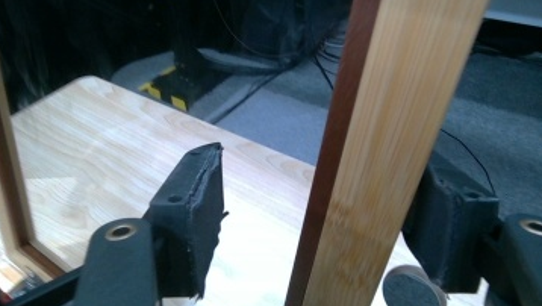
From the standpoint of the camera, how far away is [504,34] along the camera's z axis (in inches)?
62.89

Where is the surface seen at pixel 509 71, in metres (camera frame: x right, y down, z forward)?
(1.137, -0.386, 1.519)

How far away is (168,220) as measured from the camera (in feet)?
0.260

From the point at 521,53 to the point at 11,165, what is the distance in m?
2.041

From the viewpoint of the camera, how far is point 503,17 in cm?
137.1

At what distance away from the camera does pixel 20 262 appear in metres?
0.224

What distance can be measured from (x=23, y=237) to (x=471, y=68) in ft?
5.971

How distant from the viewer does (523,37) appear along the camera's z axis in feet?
5.137

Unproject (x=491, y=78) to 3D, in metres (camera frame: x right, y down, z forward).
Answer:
(1.034, -0.352, 1.500)

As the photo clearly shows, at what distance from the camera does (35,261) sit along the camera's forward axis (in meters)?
0.219

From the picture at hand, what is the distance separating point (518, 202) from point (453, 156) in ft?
0.804

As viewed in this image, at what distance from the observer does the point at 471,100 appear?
1.401 m

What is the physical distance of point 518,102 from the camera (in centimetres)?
137.4

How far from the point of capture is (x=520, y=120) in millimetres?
1299

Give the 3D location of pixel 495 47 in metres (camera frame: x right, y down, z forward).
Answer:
(1.154, -0.540, 1.634)
